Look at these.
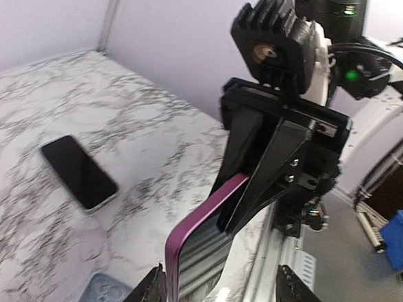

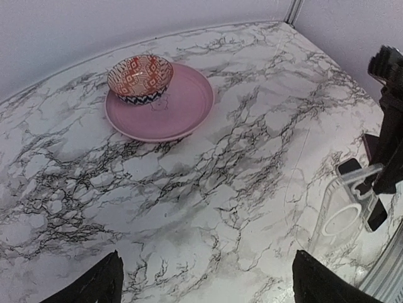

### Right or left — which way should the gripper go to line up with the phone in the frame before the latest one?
left

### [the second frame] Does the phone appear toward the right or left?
right

